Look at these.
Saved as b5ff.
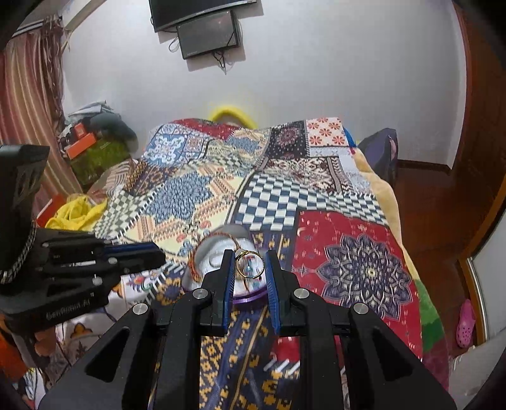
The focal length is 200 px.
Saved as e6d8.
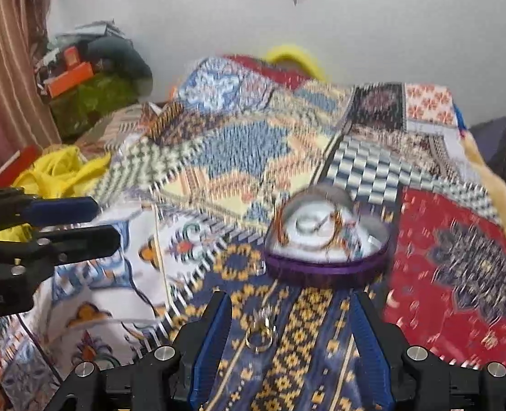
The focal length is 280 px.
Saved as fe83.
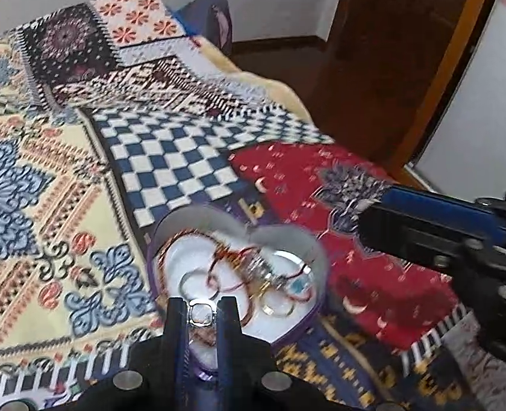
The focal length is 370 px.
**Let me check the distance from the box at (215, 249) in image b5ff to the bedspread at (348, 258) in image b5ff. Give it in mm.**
Approx. 153 mm

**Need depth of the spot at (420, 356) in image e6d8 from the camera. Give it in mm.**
Approx. 62 mm

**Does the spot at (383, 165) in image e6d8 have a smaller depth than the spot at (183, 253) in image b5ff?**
No

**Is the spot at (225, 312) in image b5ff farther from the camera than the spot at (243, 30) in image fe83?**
No

